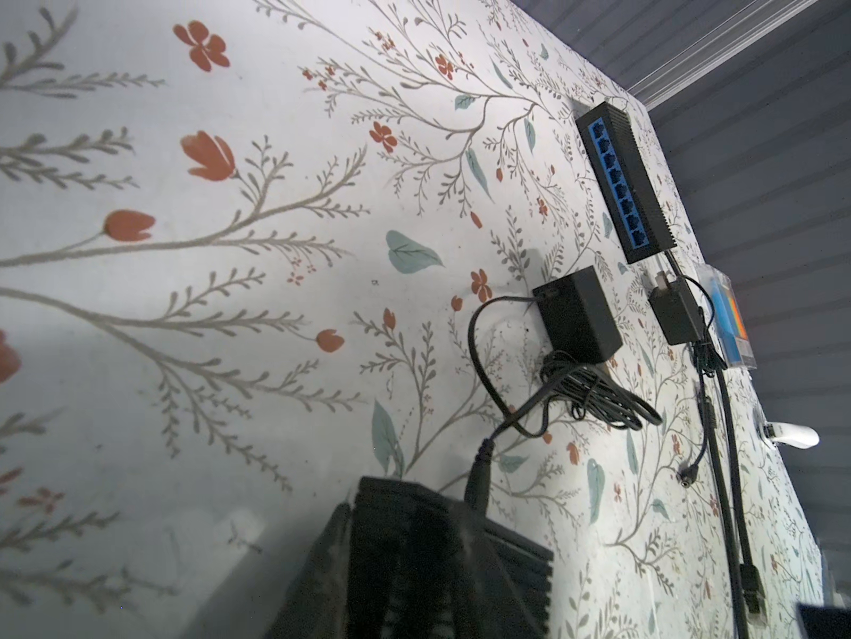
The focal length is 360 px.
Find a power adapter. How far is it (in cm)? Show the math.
Pixel: (578, 320)
Edge pixels: (547, 333), (609, 308)
Span in pixels = √((609 - 547)² + (333 - 308)²) = 67 px
Actual span ≈ 3.8 cm
Depth = focal length · actual span / span in pixels = 360 · 3.8 / 67 = 20.4 cm
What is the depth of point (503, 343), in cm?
18.3
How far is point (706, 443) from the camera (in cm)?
33.3
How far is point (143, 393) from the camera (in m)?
0.086
